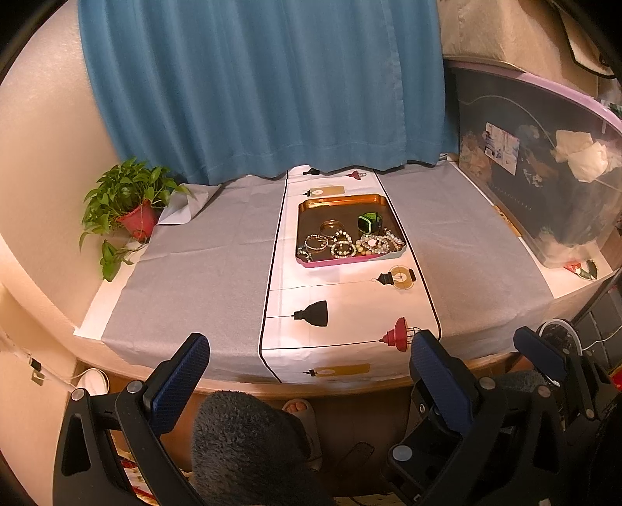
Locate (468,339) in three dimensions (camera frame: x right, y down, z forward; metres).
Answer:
(0.311, 0.146, 0.374)

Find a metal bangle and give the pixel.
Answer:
[332,225]

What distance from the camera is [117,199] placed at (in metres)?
0.60

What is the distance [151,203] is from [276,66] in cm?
63.3

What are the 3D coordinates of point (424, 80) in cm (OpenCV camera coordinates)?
(37.9, -60.4, 54.4)

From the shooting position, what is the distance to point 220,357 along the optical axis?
0.42 metres

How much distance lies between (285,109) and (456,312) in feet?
2.59

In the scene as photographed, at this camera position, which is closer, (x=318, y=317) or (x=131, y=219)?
(x=318, y=317)

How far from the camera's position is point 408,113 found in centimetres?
64.3

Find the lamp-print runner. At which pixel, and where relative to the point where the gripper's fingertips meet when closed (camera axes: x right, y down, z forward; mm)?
[350,311], offset (77, 53, 305)

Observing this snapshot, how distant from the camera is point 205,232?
701 mm

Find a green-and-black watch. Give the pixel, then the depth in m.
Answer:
[369,222], 0.547 m

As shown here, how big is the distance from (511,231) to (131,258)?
123.9 centimetres

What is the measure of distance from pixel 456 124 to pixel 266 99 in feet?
2.32

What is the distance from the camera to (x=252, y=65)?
544 millimetres

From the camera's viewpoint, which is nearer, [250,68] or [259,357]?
[259,357]

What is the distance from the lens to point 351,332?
40.5 centimetres

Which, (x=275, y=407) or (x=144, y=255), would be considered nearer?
(x=144, y=255)

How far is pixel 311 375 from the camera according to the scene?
461 mm

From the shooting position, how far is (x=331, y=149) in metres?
0.74

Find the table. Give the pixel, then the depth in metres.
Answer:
(189,283), 0.559 metres

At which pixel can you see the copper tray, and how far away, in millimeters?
(341, 201), 689 millimeters
